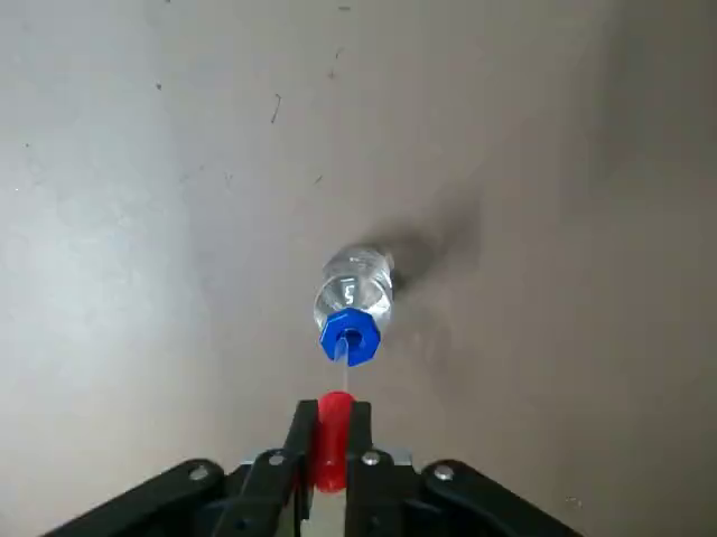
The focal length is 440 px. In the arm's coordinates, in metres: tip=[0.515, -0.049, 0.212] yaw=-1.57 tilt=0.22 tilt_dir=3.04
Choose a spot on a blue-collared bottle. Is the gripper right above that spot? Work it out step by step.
Blue-collared bottle: at (353, 293)
Spot straight below the gripper: (353, 276)
Error right in the picture ≈ 0.001 m
Error up in the picture ≈ -0.006 m
Picture right, in the arm's axes = (cos(yaw), sin(yaw)) = (cos(-1.57), sin(-1.57)) = (0.001, -1.000)
Picture up, in the arm's axes = (-sin(yaw), cos(yaw)) = (1.000, 0.001)
Move = error right * picture right + error up * picture up = 0.001 * (0.001, -1.000) + (-0.006) * (1.000, 0.001) = (-0.006, -0.001) m
Target = tip + move = (0.515, -0.049) + (-0.006, -0.001) = (0.509, -0.050) m
Distance to move = sqrt((-0.006)^2 + (-0.001)^2) = 0.006 m
Lined up (within 0.02 m)? 0.006 < 0.02, so yes
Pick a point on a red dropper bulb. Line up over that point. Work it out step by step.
Red dropper bulb: at (332, 443)
Spot straight below the gripper: (353, 276)
Error right in the picture ≈ 0.001 m
Error up in the picture ≈ 0.009 m (as if seen from straight overhead; perspective puts the point's pixel below the landing spot)
Picture right, in the arm's axes = (cos(yaw), sin(yaw)) = (cos(-1.57), sin(-1.57)) = (0.001, -1.000)
Picture up, in the arm's axes = (-sin(yaw), cos(yaw)) = (1.000, 0.001)
Move = error right * picture right + error up * picture up = 0.001 * (0.001, -1.000) + 0.009 * (1.000, 0.001) = (0.009, -0.001) m
Target = tip + move = (0.515, -0.049) + (0.009, -0.001) = (0.524, -0.050) m
Distance to move = sqrt(0.009^2 + (-0.001)^2) = 0.009 m
Lined up already (within 0.02 m)? 0.009 < 0.02, so yes
